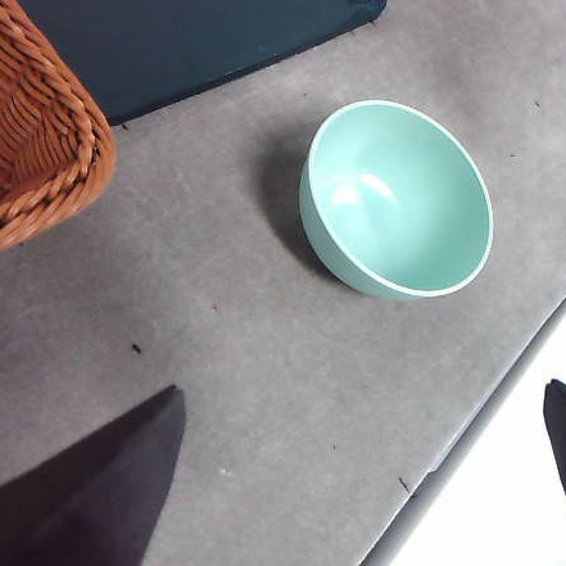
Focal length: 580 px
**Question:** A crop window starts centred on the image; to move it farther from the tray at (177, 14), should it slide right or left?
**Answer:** Right.

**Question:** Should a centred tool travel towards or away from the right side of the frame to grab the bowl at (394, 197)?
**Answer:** Towards.

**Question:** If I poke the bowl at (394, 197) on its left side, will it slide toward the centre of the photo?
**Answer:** No.

